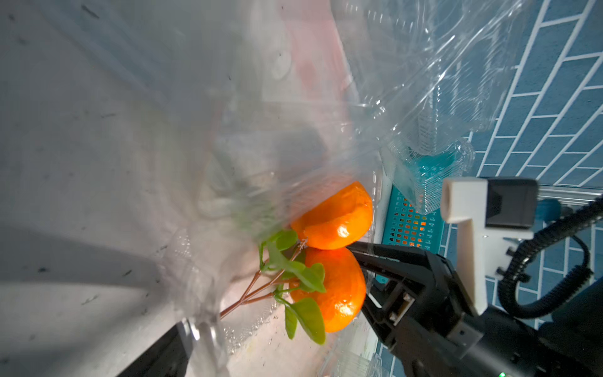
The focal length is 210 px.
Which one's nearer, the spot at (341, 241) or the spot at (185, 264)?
the spot at (185, 264)
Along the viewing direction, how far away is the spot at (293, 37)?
approximately 6.0 inches
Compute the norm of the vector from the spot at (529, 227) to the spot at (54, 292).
approximately 8.9 inches
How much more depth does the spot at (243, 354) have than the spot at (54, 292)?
approximately 3.3 inches
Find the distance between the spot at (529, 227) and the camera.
approximately 4.8 inches
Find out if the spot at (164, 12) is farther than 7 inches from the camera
no
